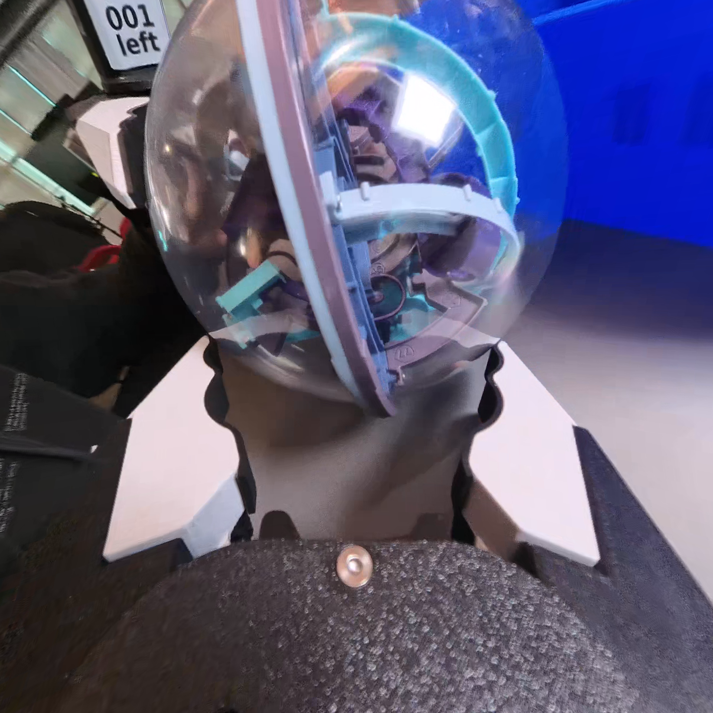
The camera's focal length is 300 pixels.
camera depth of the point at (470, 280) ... 8.7 centimeters.
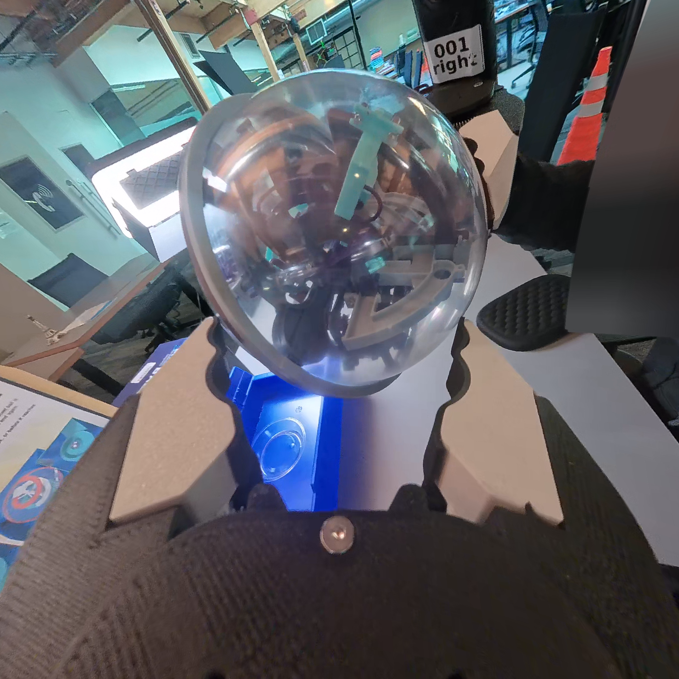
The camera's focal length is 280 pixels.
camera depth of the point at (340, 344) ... 10.9 centimeters.
